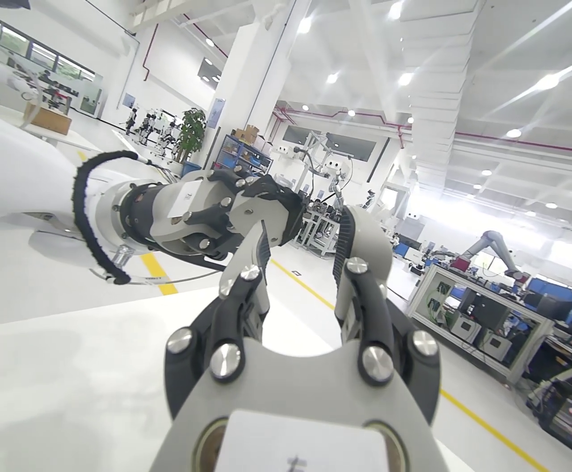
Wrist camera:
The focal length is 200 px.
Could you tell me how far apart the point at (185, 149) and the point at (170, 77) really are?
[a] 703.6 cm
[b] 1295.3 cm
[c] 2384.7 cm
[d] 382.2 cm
[d] 382.2 cm
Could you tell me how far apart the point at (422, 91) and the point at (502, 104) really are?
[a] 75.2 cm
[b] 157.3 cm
[b] 157.3 cm
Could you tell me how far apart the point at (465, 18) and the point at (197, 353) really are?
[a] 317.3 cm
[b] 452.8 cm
[b] 452.8 cm
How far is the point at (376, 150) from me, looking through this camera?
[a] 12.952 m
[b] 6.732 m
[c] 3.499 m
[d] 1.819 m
[b] 6.732 m
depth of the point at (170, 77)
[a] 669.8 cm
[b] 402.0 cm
[a] 669.8 cm
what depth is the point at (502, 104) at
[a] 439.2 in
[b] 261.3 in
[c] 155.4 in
[c] 155.4 in
